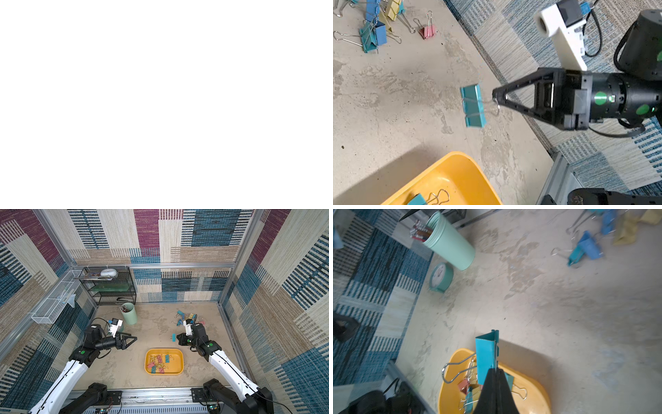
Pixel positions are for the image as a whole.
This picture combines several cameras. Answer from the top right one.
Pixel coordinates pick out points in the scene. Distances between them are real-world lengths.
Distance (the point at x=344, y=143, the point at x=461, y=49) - 44.0 centimeters.
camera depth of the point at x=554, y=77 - 34.4 centimeters.
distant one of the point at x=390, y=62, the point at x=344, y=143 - The point at x=390, y=62.
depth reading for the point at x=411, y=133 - 44.0 centimeters.
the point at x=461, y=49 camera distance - 71.6 centimeters.
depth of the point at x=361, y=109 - 38.4 centimeters.
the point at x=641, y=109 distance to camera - 35.7 centimeters.
